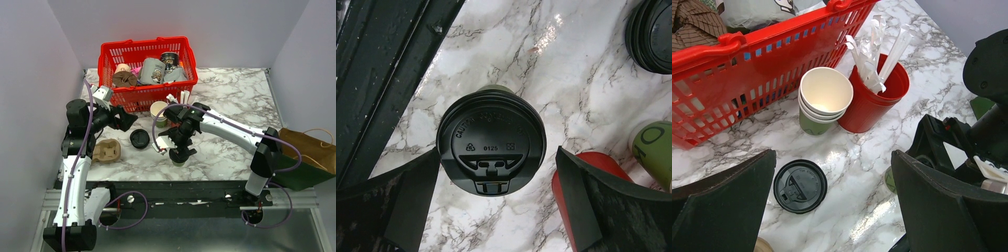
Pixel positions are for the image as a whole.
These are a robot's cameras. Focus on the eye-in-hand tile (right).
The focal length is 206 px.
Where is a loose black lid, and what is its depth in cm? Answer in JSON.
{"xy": [800, 186], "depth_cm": 36.6}
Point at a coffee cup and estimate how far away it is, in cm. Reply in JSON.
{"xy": [889, 179], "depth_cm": 43.8}
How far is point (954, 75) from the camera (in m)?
0.676
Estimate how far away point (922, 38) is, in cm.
71.0
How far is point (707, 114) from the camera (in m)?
0.308
